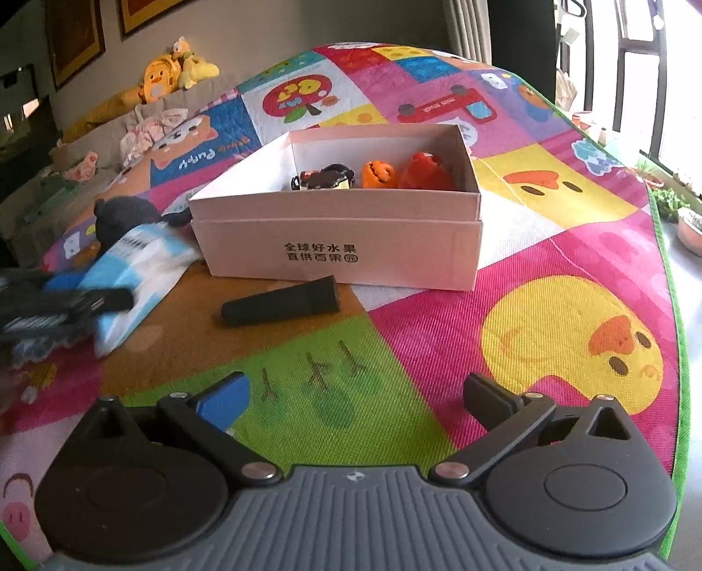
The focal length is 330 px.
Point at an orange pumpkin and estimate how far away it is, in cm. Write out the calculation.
Location: (376, 173)
Opposite edges: (361, 174), (395, 174)
Apparent size = 395 - 361 = 34 px
Actual size ≈ 3.4 cm
Distance from the camera = focal length · actual size / apparent size = 330 · 3.4 / 34 = 33.0 cm
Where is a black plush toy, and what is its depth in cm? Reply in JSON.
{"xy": [118, 215], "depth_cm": 25.4}
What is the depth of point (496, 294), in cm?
19.9
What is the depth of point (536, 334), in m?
0.171
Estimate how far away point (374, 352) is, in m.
0.178
